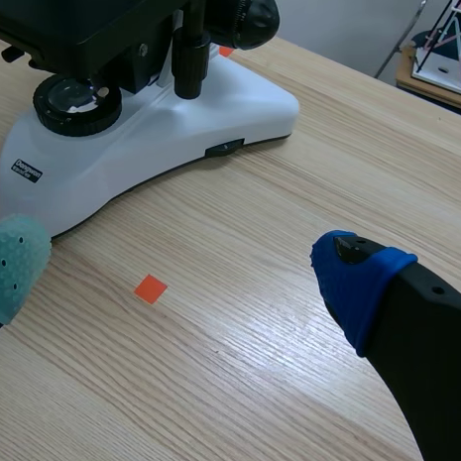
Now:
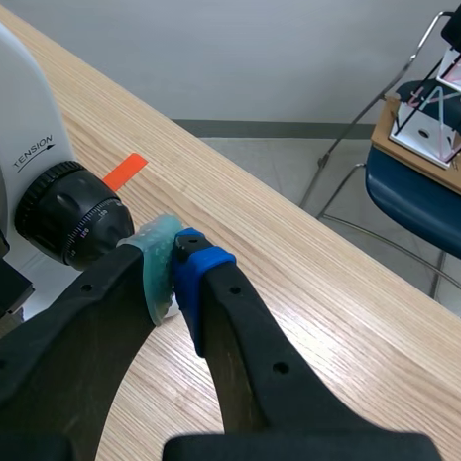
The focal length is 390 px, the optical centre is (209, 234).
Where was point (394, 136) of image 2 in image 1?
[416, 73]
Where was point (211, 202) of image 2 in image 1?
[292, 72]
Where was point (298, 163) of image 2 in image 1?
hidden
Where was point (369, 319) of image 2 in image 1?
[444, 143]
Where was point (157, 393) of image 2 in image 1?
[285, 190]
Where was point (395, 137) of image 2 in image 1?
[417, 74]
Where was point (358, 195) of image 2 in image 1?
hidden
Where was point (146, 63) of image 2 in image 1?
hidden
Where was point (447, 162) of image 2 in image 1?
out of view
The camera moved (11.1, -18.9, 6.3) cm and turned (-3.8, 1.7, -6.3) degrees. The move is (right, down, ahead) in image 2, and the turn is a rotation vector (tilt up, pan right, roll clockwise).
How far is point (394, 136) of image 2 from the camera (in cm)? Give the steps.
In image 1: (416, 73)
Lens distortion: small
Corrected for the turn = (416, 73) rotated by (3.8, -1.7, 6.3) degrees = (425, 68)
Parallax in y = 68 − 136 = -68 px
Pixels from centre = 68 − 234 = -166 px
Depth = (focal length × move down − pixels from centre × move ahead) / parallax = (390 × (-18.9) − (-166) × 6.3) / (-68) = (-7371 − (-1045.8)) / (-68) = -6325.2 / (-68) = 93.0 cm
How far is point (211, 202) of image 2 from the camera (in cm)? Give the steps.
In image 1: (292, 72)
Lens distortion: small
Corrected for the turn = (292, 72) rotated by (3.8, -1.7, 6.3) degrees = (301, 52)
Parallax in y = 52 − 202 = -150 px
Pixels from centre = 52 − 234 = -182 px
Depth = (focal length × move down − pixels from centre × move ahead) / parallax = (390 × (-18.9) − (-182) × 6.3) / (-150) = (-7371 − (-1146.6)) / (-150) = -6224.4 / (-150) = 41.5 cm
